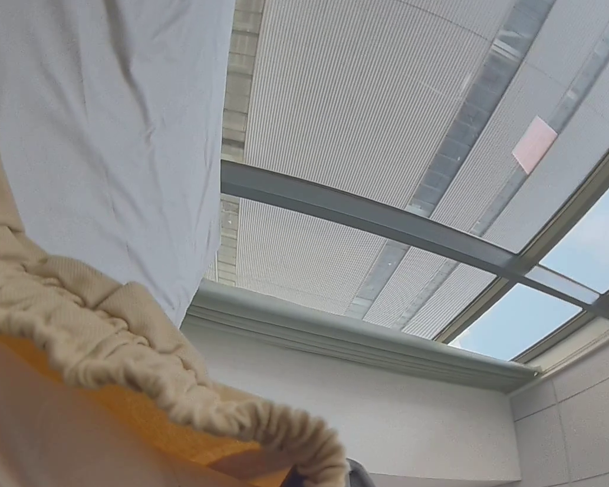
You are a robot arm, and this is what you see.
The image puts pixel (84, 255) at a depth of fifty-two centimetres.
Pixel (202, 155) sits one hundred four centimetres from the camera.
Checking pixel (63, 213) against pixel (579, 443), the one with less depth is pixel (63, 213).
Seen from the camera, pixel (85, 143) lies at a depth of forty-six centimetres.
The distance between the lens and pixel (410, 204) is one hundred forty-four centimetres.
